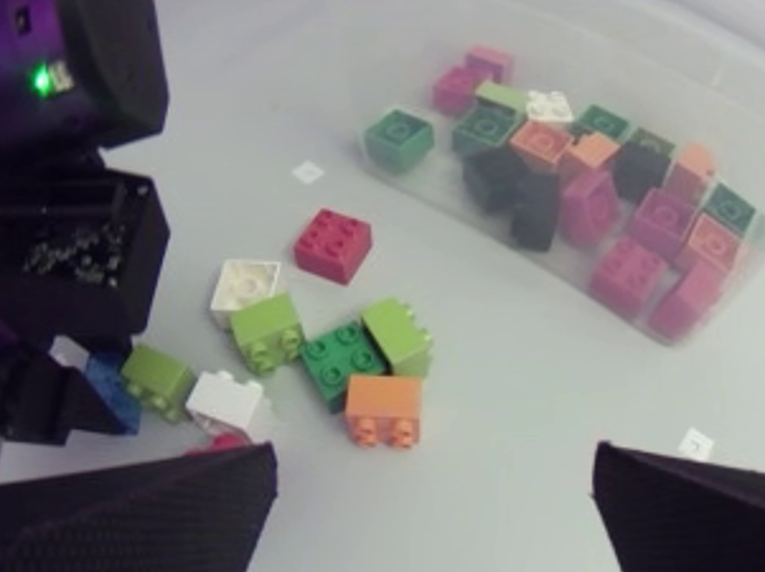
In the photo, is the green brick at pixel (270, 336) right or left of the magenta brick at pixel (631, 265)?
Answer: left
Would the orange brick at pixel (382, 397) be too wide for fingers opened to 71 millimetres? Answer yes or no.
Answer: no
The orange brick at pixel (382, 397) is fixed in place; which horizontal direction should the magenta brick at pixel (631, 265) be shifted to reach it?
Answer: left
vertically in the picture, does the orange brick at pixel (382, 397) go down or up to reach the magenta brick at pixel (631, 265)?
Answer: up
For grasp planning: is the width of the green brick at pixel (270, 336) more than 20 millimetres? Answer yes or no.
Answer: yes
